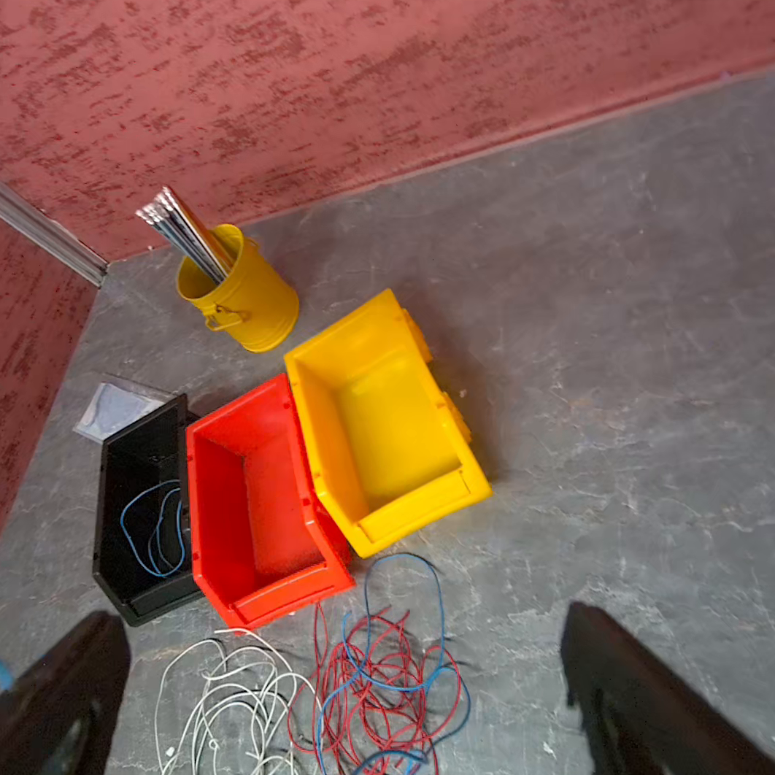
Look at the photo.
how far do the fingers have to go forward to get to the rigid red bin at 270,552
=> 0.285 meters
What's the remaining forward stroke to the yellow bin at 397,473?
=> 0.297 meters
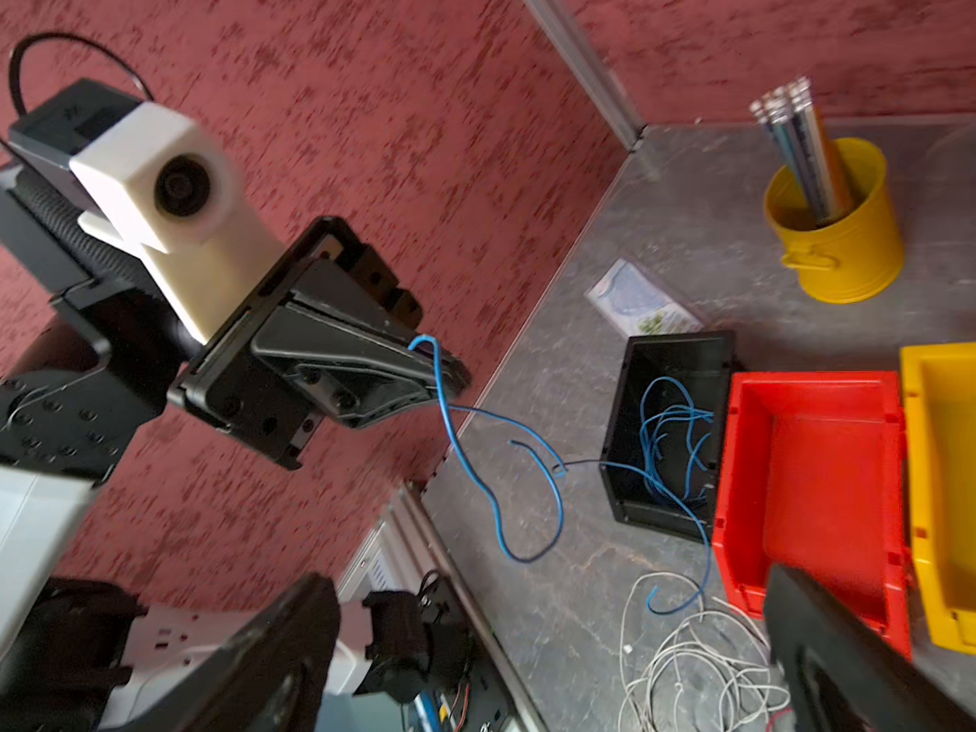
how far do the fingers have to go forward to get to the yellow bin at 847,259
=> 0.335 meters
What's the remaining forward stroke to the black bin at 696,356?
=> 0.371 meters
